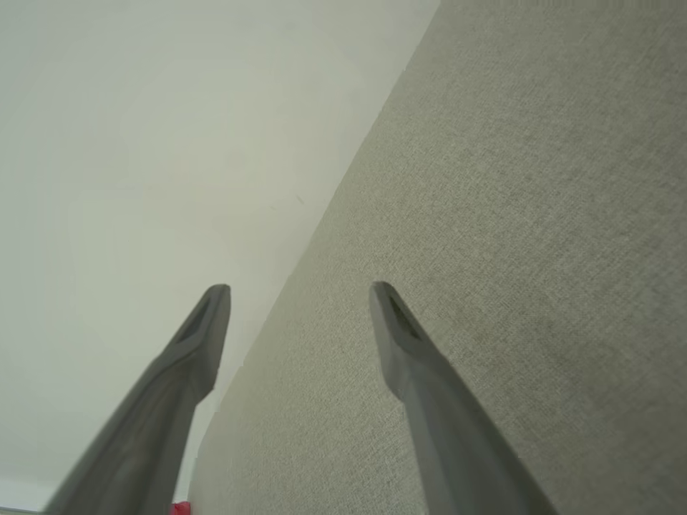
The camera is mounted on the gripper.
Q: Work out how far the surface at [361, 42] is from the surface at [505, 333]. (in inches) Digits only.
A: 19.6
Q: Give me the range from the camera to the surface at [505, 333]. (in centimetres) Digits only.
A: 16.4
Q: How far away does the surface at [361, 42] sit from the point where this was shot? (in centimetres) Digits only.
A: 52.3
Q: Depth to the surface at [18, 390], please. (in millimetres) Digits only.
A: 736
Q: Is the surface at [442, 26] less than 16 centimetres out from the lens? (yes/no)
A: No.
